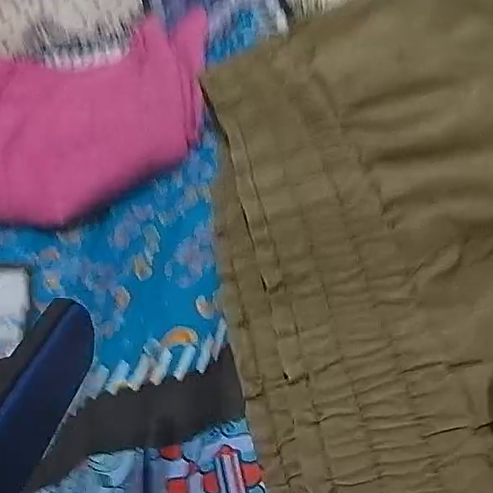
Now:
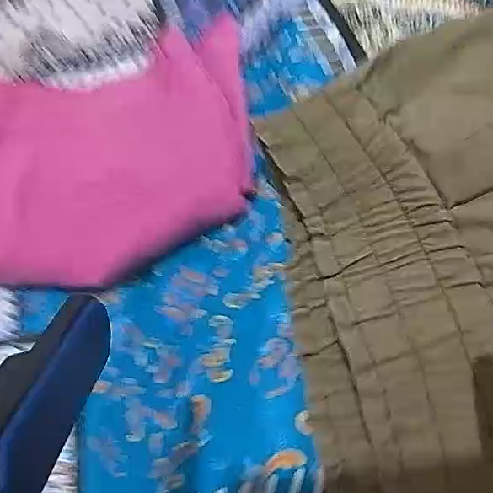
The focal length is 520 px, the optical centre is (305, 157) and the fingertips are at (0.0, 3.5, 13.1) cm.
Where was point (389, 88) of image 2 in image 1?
[306, 42]
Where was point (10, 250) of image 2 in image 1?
out of view
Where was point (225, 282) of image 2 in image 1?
[163, 209]
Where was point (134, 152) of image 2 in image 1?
[107, 115]
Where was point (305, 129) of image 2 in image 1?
[236, 74]
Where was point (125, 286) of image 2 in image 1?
[86, 228]
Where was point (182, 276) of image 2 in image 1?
[131, 212]
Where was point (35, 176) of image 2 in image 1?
[20, 133]
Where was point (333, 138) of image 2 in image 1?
[257, 79]
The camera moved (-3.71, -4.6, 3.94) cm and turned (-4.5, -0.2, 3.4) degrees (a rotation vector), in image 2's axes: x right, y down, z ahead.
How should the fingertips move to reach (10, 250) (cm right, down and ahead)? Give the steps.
Match in image 1: out of view, so can't triangulate
Depth by eye ≈ 27.7 cm
Right of the camera ≈ -18.0 cm
Down from the camera ≈ 5.7 cm
Offset = (right, down, depth) − fingertips = (-18.0, 5.7, 27.7) − (0.0, 3.5, 13.1) = (-18.0, 2.2, 14.6) cm
Would the fingertips close on that exact spot? no
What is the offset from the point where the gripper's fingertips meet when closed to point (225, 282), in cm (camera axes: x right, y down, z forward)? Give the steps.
Match in image 1: (163, 209)
Lens distortion: small
Corrected for the turn = (163, 209) rotated by (4.5, 0.2, -3.4) degrees = (168, 176)
Disparity in y = 176 − 282 = -106 px
Pixels from centre = 176 − 157 = 19 px
Depth = (focal length × move down − pixels from centre × move ahead) / disparity = (520 × (-4.6) − 19 × 3.94) / (-106) = (-2392 − 74.86) / (-106) = -2466.86 / (-106) = 23.3 cm
Right of the camera ≈ -3.7 cm
Down from the camera ≈ 5.7 cm
Offset = (right, down, depth) − fingertips = (-3.7, 5.7, 23.3) − (0.0, 3.5, 13.1) = (-3.7, 2.2, 10.2) cm
Would the fingertips close on that exact spot? no
